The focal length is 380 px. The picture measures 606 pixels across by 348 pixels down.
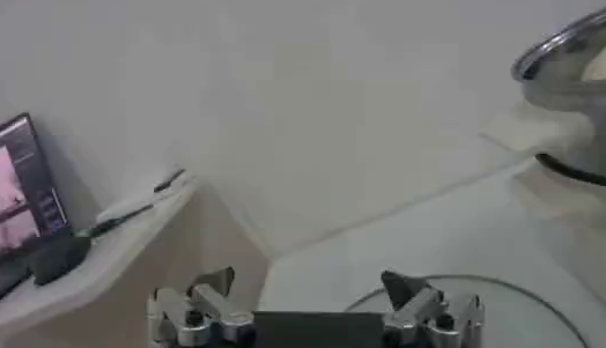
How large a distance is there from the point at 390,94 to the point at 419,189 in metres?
0.175

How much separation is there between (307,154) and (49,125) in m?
0.484

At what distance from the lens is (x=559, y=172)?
303mm

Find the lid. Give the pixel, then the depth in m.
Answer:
(501, 317), 0.386 m

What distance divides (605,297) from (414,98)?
1.261 ft

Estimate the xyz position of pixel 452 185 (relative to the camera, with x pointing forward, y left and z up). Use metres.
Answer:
(0.669, -0.259, -0.021)

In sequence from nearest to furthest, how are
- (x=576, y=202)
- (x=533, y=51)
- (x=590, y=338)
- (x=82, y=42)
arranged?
(x=576, y=202) < (x=590, y=338) < (x=533, y=51) < (x=82, y=42)

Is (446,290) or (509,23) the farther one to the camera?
(509,23)

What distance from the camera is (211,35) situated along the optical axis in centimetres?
62.7

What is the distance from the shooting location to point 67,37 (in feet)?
2.117

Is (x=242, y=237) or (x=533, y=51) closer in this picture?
(x=533, y=51)

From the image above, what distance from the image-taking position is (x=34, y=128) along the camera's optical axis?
681 millimetres

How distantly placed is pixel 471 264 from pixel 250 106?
418 mm

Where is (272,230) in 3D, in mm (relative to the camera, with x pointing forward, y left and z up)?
(728, 59, -109)

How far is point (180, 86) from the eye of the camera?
65.6cm

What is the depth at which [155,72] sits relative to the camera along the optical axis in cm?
65.2

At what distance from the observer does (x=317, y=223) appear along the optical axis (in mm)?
717

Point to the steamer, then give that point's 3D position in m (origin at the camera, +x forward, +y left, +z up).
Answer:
(605,97), at (0.239, -0.184, 0.046)

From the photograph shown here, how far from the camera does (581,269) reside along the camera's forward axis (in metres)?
0.372
